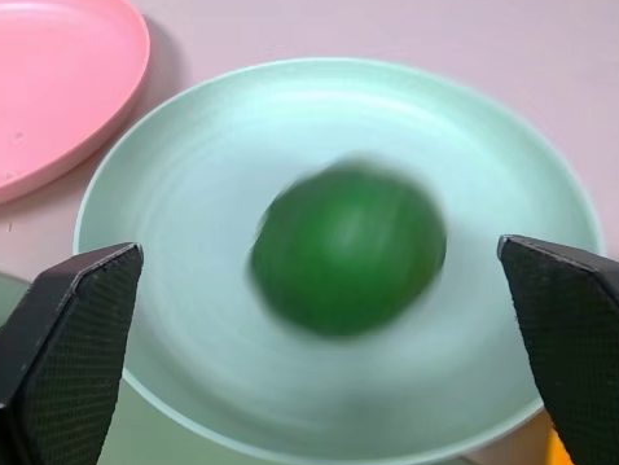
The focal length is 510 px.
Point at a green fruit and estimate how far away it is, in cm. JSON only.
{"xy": [348, 248], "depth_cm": 16.8}
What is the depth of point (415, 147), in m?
0.231
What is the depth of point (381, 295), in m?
0.171
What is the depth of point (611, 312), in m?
0.069
